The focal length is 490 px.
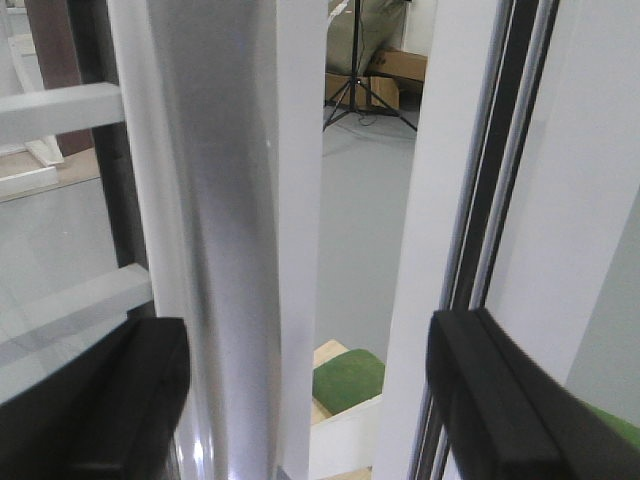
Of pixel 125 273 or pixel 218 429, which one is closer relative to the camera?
pixel 125 273

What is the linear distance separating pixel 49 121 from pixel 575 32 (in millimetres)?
333

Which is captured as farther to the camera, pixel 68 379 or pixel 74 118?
pixel 74 118

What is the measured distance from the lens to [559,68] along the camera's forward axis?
326mm

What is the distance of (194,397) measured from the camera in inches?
9.55

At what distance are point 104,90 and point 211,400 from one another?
0.158 meters

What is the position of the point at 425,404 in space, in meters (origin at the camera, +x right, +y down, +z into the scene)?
(0.113, 0.181, 0.486)

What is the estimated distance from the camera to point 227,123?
0.187 meters

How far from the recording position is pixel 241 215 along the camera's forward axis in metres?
0.207

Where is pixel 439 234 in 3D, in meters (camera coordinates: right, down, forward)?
(0.104, 0.012, 0.398)

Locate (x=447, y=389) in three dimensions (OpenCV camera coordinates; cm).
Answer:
(2.7, 3.3, 9.7)

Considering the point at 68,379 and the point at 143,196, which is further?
the point at 143,196

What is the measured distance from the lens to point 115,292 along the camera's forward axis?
0.598ft

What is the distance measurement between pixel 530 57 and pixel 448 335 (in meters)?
0.261

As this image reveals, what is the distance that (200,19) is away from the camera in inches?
6.43

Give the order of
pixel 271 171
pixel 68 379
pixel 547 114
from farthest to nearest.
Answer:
pixel 547 114
pixel 271 171
pixel 68 379

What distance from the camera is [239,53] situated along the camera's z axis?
17.7 centimetres

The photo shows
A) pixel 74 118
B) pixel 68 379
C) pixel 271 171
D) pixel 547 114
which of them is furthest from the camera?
pixel 547 114

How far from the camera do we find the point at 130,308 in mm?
193

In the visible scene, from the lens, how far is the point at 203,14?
16.3 centimetres

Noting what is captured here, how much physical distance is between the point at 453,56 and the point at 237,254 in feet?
0.711

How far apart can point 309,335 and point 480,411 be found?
225 mm

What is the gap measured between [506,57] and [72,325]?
28.5 centimetres
